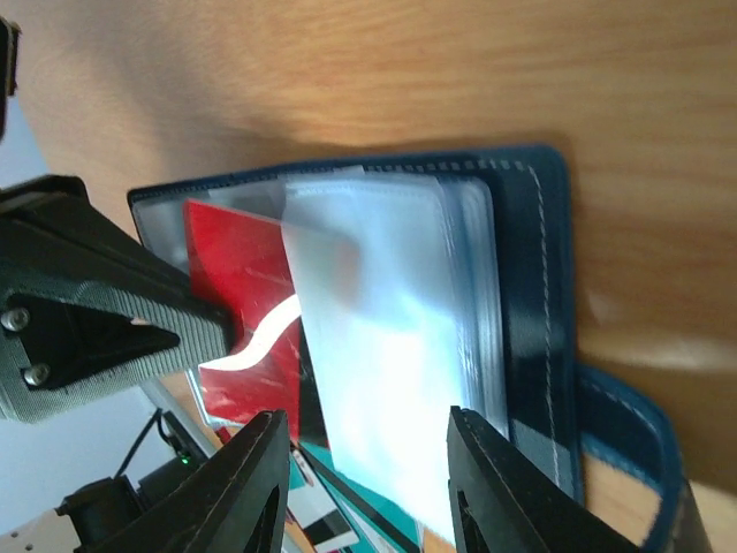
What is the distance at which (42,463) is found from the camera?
0.711 m

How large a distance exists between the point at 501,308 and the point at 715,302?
0.034m

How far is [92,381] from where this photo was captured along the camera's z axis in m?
0.145

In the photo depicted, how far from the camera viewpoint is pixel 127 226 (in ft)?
1.118

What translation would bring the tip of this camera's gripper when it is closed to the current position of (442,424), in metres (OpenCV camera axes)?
(0.018, 0.002, 0.012)

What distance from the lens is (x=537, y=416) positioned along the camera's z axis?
93 millimetres

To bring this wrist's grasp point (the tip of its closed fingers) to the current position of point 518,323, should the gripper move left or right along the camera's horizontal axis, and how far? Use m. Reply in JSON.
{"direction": "right", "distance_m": 0.029}

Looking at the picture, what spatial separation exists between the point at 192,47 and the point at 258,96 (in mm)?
40

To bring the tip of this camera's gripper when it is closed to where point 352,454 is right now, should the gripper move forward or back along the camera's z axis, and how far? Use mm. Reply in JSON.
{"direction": "forward", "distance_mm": 49}

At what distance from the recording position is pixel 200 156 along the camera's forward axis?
18.1 centimetres

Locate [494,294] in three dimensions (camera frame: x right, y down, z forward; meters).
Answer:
(0.025, 0.004, 0.087)

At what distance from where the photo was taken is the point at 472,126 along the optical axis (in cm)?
8.2

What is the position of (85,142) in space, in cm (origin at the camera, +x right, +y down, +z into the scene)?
(-20.8, -9.7, 33.3)

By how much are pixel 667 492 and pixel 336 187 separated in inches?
3.29

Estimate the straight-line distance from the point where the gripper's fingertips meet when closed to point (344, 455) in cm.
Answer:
5.9

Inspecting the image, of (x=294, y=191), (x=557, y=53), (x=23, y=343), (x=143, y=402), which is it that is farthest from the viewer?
(x=143, y=402)

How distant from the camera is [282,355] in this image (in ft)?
0.459

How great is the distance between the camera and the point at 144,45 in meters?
0.180

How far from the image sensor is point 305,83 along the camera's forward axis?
0.113m

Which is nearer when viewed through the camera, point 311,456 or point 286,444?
point 286,444

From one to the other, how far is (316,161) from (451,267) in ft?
0.175

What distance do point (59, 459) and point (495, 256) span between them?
2.885ft

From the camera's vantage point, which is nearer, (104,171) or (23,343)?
(23,343)

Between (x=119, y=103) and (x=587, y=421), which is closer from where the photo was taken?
(x=587, y=421)

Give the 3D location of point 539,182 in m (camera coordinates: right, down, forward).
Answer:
(0.029, -0.015, 0.075)

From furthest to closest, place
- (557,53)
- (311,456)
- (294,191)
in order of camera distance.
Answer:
(311,456)
(294,191)
(557,53)

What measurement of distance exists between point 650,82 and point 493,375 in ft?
0.191
